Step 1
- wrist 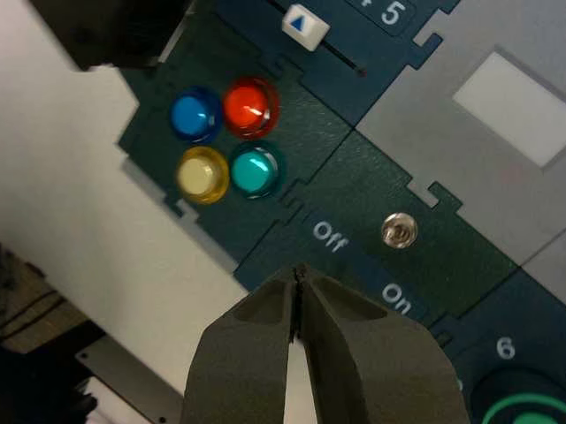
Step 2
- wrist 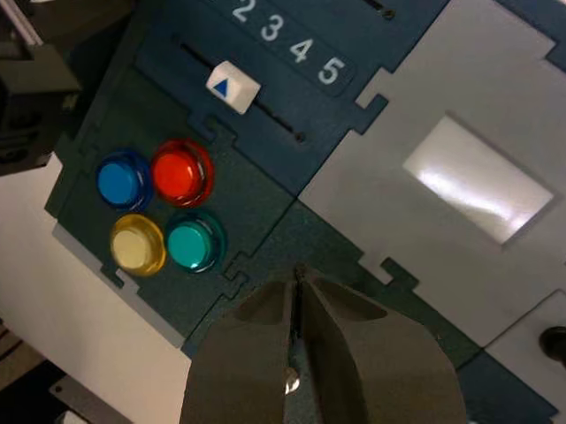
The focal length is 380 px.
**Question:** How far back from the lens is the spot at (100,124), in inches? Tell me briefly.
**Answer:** Looks like 7.4 in.

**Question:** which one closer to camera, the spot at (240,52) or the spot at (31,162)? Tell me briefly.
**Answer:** Pretty sure it's the spot at (31,162).

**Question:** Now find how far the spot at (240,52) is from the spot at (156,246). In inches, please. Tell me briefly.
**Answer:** 4.0 in

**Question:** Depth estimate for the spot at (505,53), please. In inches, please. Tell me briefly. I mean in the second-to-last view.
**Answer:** Its depth is about 6.5 in.

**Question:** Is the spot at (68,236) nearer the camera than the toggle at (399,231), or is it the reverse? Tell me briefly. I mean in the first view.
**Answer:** the toggle at (399,231)

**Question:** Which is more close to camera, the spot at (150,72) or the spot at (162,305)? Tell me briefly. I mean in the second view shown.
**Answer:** That would be the spot at (150,72).

